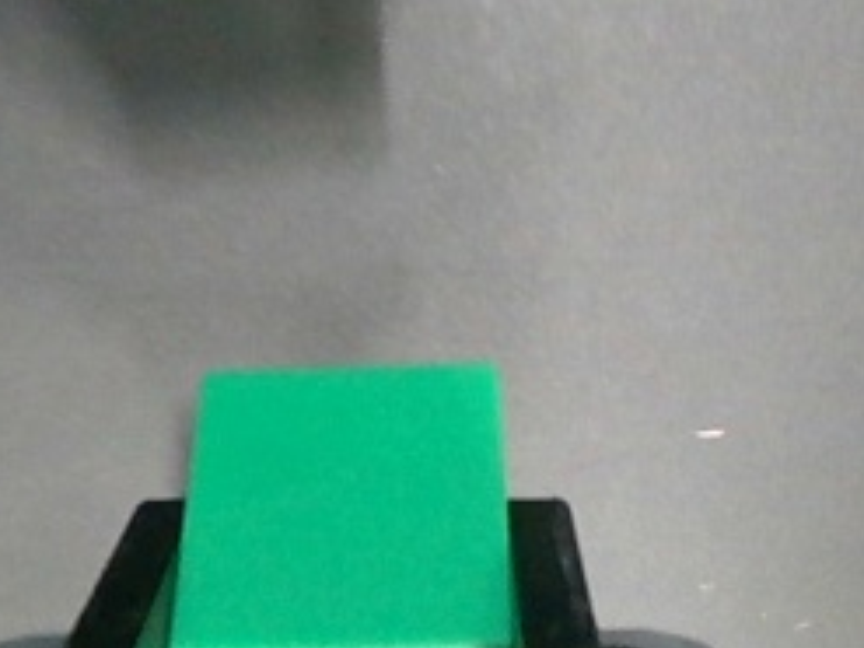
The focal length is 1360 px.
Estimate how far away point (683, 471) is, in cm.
27.4
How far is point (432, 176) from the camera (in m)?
0.206
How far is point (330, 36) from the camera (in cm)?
18.4
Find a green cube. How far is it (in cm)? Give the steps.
Position in the image: (348, 590)
Edge pixels: (180, 581), (509, 570)
Span in the image = √((509 − 180)² + (581 − 570)²) = 329 px
Real span ≈ 3.3 cm
Distance = focal length × real span / span in the image = 1360 × 3.3 / 329 = 13.6 cm
